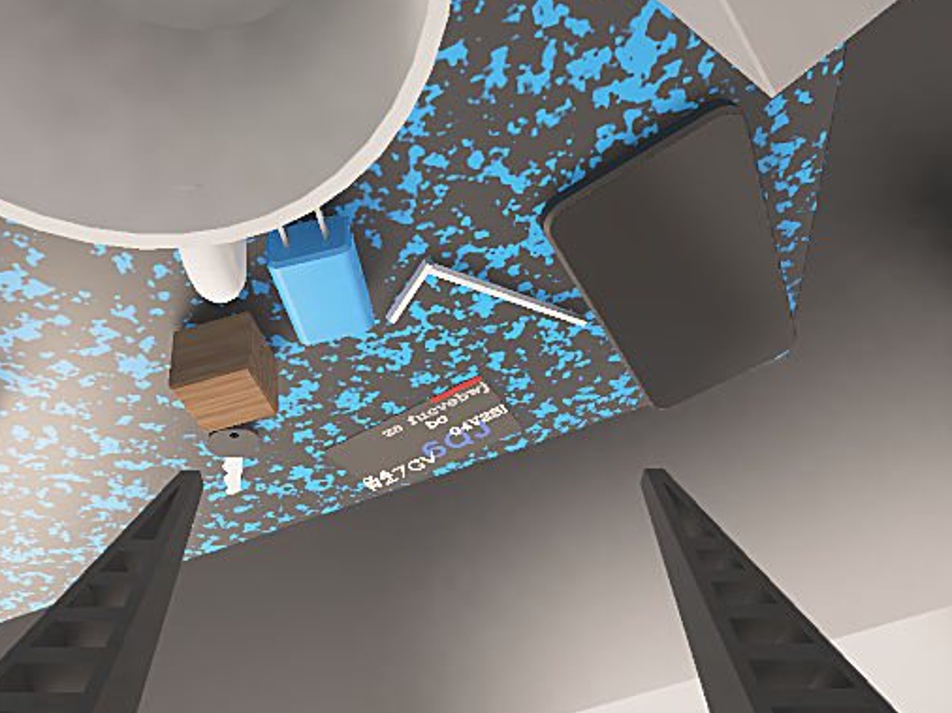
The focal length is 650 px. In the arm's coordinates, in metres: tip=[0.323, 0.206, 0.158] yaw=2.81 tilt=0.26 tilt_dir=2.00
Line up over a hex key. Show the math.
Hex key: at (478, 286)
Going straight down, the gripper lands at: (353, 151)
Offset right in the image ≈ 0.043 m
Offset up in the image ≈ -0.059 m
Image right, in the arm's axes = (cos(yaw), sin(yaw)) = (cos(2.81), sin(2.81)) = (-0.946, 0.326)
Image up, in the arm's axes = (-sin(yaw), cos(yaw)) = (-0.326, -0.946)
Move = offset right * image right + offset up * image up = 0.043 * (-0.946, 0.326) + (-0.059) * (-0.326, -0.946) = (-0.021, 0.070) m
New position = tip + move = (0.323, 0.206) + (-0.021, 0.070) = (0.302, 0.276) m
Length of the move = sqrt((-0.021)^2 + 0.070^2) = 0.073 m
Already lined up (within 0.02 m)? 0.073 >= 0.02, so no
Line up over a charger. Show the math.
Charger: at (320, 279)
Going straight down, the gripper lands at: (353, 151)
Offset right in the image ≈ -0.015 m
Offset up in the image ≈ -0.033 m
Image right, in the arm's axes = (cos(yaw), sin(yaw)) = (cos(2.81), sin(2.81)) = (-0.946, 0.326)
Image up, in the arm's axes = (-sin(yaw), cos(yaw)) = (-0.326, -0.946)
Move = offset right * image right + offset up * image up = -0.015 * (-0.946, 0.326) + (-0.033) * (-0.326, -0.946) = (0.025, 0.026) m
New position = tip + move = (0.323, 0.206) + (0.025, 0.026) = (0.348, 0.232) m
Length of the move = sqrt(0.025^2 + 0.026^2) = 0.036 m
Already lined up (within 0.02 m)? 0.036 >= 0.02, so no
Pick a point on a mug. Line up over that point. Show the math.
Mug: at (166, 27)
Going straight down, the gripper lands at: (353, 151)
Offset right in the image ≈ -0.045 m
Offset up in the image ≈ 0.041 m
Image right, in the arm's axes = (cos(yaw), sin(yaw)) = (cos(2.81), sin(2.81)) = (-0.946, 0.326)
Image up, in the arm's axes = (-sin(yaw), cos(yaw)) = (-0.326, -0.946)
Move = offset right * image right + offset up * image up = -0.045 * (-0.946, 0.326) + 0.041 * (-0.326, -0.946) = (0.029, -0.053) m
New position = tip + move = (0.323, 0.206) + (0.029, -0.053) = (0.352, 0.153) m
Length of the move = sqrt(0.029^2 + (-0.053)^2) = 0.060 m
Already lined up (within 0.02 m)? 0.060 >= 0.02, so no
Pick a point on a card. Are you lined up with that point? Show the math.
Card: at (426, 435)
Going straight down, the gripper lands at: (353, 151)
Offset right in the image ≈ 0.024 m
Offset up in the image ≈ -0.155 m
Image right, in the arm's axes = (cos(yaw), sin(yaw)) = (cos(2.81), sin(2.81)) = (-0.946, 0.326)
Image up, in the arm's axes = (-sin(yaw), cos(yaw)) = (-0.326, -0.946)
Move = offset right * image right + offset up * image up = 0.024 * (-0.946, 0.326) + (-0.155) * (-0.326, -0.946) = (0.028, 0.154) m
New position = tip + move = (0.323, 0.206) + (0.028, 0.154) = (0.351, 0.360) m
Length of the move = sqrt(0.028^2 + 0.154^2) = 0.157 m
Lined up (within 0.02 m)? 0.157 >= 0.02, so no
